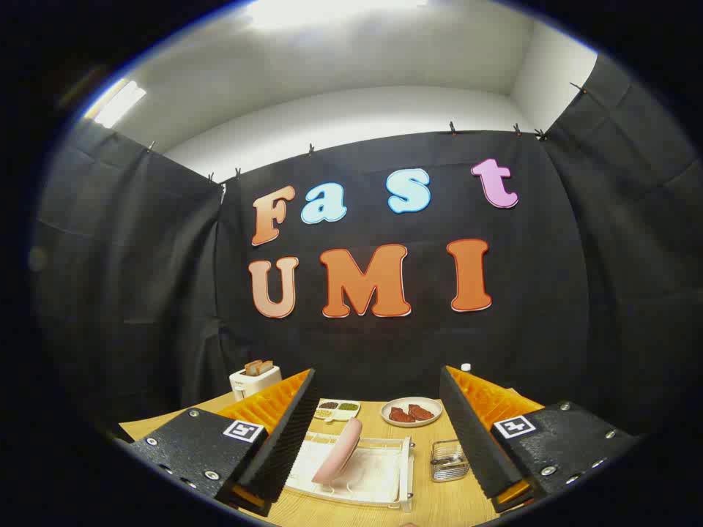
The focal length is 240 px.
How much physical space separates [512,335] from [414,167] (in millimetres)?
904

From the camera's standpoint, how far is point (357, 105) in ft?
4.998

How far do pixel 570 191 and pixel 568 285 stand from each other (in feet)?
1.706

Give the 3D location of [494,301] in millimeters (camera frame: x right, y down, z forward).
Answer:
(504, 151, 733)

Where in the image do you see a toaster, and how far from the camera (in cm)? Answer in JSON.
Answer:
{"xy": [255, 379], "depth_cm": 62.2}

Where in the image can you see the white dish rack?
(370, 472)

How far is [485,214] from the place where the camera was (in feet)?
2.700

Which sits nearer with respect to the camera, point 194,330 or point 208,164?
point 194,330

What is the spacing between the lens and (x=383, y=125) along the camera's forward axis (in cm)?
132.5

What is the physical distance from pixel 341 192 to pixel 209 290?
2.777 feet

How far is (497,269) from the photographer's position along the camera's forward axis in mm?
757

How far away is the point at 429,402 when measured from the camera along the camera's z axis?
2.035 ft

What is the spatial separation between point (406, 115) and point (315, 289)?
1.438 meters

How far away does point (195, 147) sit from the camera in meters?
2.098

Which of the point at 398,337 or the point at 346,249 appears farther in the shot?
the point at 346,249

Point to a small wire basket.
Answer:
(449,461)

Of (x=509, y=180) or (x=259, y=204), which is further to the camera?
(x=259, y=204)

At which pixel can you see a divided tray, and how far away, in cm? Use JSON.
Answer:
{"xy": [336, 410], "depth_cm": 64.5}

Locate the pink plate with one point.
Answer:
[338, 451]

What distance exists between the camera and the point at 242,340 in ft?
3.265

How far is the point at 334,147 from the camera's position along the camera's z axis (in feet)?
3.796

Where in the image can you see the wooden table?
(428, 505)

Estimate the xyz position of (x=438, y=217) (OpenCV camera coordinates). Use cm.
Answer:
(33.3, -21.1, 87.5)
